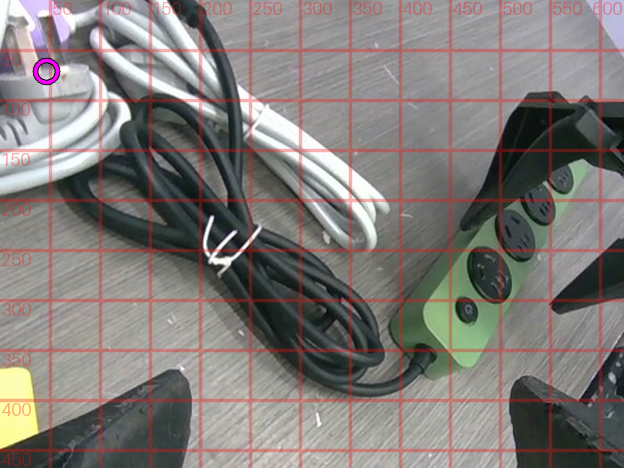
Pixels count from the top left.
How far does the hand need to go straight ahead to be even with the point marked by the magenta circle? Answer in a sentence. The axial distance from the jaws to the point marked by the magenta circle is 136 mm.
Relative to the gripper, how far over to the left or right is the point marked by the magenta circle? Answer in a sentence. The arm's lateral step to align the jaws with the point marked by the magenta circle is 121 mm to the left.
